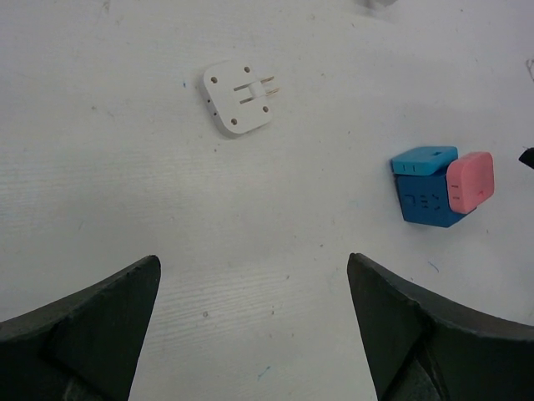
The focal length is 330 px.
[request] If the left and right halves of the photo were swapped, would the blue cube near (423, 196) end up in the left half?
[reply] yes
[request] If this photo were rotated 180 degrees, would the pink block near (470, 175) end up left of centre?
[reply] yes
